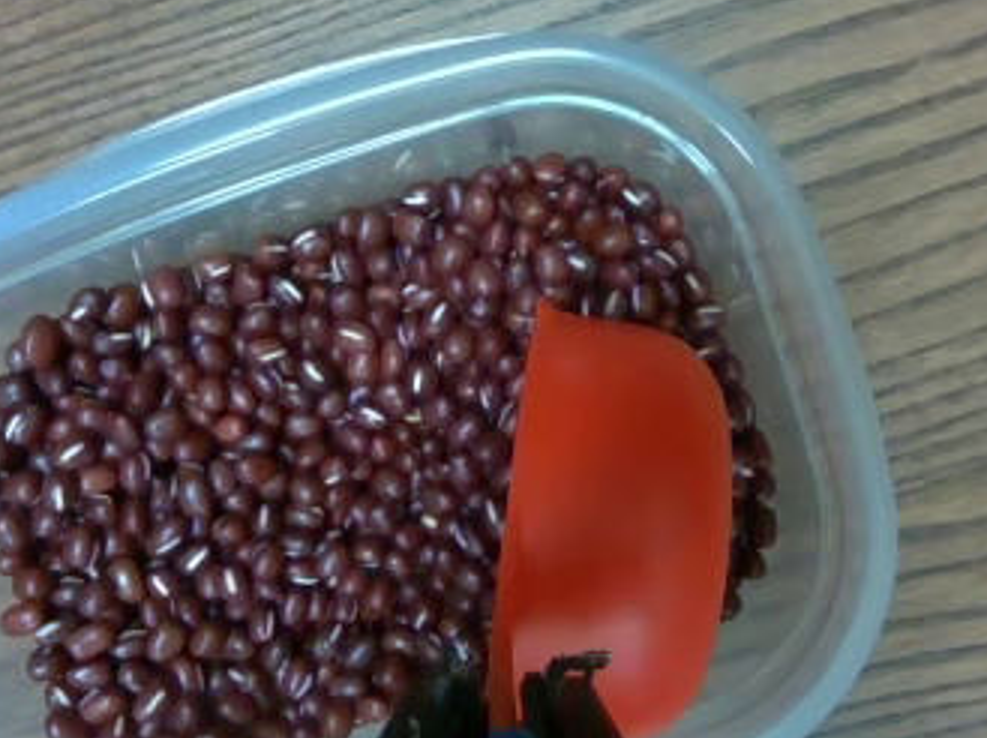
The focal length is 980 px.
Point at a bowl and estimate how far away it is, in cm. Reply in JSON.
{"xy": [310, 145], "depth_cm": 14.3}
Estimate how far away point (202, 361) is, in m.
0.172
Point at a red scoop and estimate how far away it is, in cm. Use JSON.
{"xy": [622, 442], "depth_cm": 12.0}
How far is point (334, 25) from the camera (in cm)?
21.1
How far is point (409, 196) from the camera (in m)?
0.174
